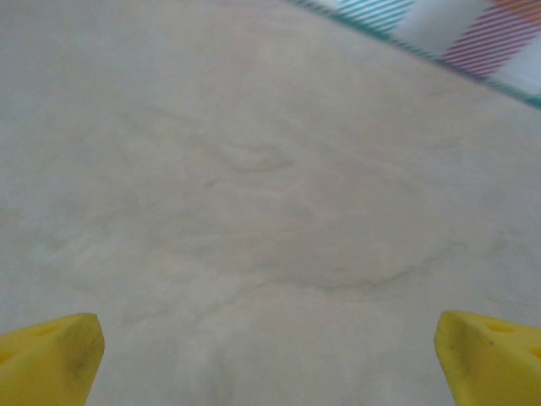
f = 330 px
how about the surface at (141, 152), is it farther than 600 millimetres from the camera Answer: No.
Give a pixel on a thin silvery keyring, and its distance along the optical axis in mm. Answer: Not in frame.
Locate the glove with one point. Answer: Not visible.
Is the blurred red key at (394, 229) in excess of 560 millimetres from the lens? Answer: No blurred red key in this image.
